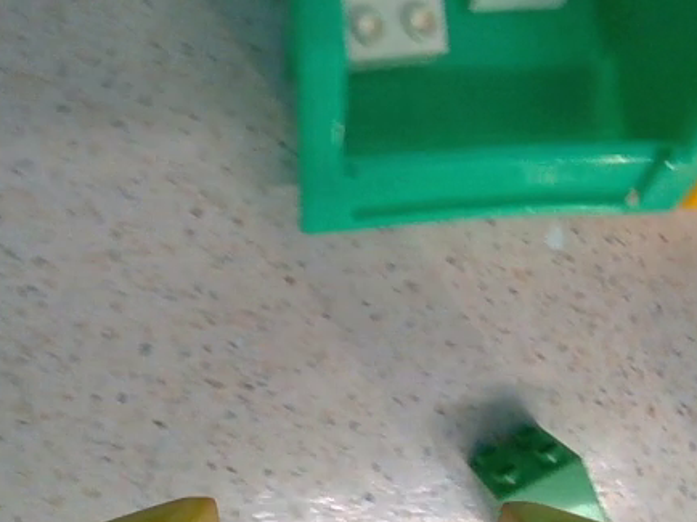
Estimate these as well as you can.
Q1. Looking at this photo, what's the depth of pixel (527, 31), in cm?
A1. About 21.9 centimetres.

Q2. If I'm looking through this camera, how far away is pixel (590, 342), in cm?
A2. About 23.4 centimetres.

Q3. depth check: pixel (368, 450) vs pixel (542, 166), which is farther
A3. Pixel (368, 450).

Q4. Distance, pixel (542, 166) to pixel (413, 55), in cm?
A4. About 5.4 centimetres.

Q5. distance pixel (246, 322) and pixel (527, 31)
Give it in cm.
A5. About 13.8 centimetres.

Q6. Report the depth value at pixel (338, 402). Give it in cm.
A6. About 22.1 centimetres.

